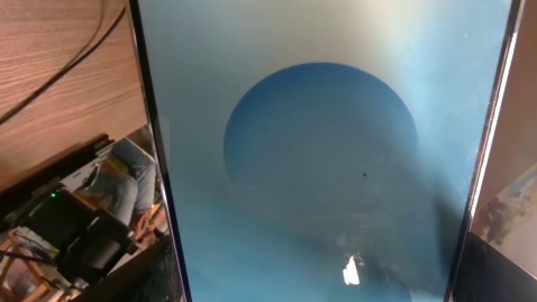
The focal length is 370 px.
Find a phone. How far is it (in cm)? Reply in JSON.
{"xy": [325, 28], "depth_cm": 6.8}
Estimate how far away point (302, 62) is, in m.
0.07
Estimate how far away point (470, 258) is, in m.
0.08
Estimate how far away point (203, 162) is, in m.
0.08
